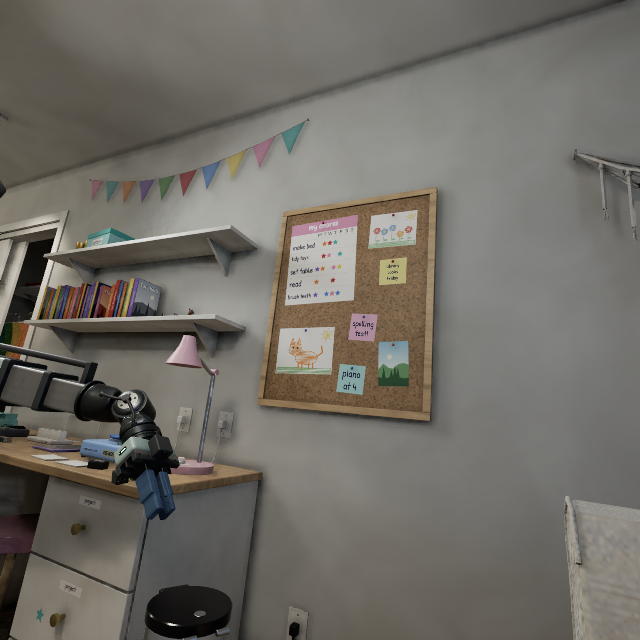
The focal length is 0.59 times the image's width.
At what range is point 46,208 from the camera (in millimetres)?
2674

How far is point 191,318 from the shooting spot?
1.53m

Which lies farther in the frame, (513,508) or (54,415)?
(54,415)

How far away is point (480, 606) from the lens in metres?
1.06

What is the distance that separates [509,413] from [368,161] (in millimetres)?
1105

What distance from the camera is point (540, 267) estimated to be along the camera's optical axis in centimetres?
121.7

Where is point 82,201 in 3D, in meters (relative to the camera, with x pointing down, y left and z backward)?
(-0.765, 1.533, -2.495)

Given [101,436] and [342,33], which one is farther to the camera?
[101,436]

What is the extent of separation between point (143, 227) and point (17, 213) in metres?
1.45

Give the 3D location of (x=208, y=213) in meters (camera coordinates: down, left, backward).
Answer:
(-0.537, 0.562, -1.948)

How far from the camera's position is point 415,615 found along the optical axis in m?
1.11

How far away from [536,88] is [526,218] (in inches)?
20.08

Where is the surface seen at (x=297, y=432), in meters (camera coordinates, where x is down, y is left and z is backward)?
(0.414, 0.083, -1.424)

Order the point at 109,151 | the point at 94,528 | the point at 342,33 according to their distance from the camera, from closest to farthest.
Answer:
1. the point at 94,528
2. the point at 342,33
3. the point at 109,151

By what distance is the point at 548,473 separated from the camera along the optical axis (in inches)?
42.09

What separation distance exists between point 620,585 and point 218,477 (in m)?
1.03

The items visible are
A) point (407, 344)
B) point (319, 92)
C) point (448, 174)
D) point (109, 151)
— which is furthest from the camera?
point (109, 151)

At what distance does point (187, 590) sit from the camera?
520 millimetres

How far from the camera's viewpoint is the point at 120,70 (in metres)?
1.82

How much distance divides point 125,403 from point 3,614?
175.6 centimetres

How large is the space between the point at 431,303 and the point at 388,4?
1.11 meters

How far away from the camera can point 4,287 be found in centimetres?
280.0
